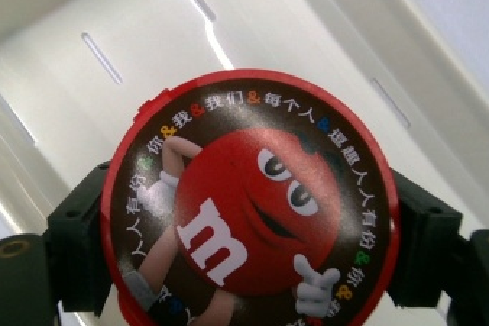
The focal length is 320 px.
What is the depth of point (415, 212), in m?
0.061
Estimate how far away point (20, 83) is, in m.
0.167
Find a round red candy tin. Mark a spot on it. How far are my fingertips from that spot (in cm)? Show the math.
Where the fingertips would meet: at (235, 177), depth ≈ 11.2 cm
Round red candy tin: at (251, 203), depth ≈ 5.9 cm
Forward = object depth - fingertip depth = 5.9 - 11.2 = -5.3 cm
Right of the fingertips ≈ -0.1 cm
Down from the fingertips ≈ 0.1 cm
Straight-line distance = √(forward² + right² + down²) = √((-5.3)² + (-0.1)² + 0.1²) = 5.3 cm
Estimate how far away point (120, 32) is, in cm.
17.4
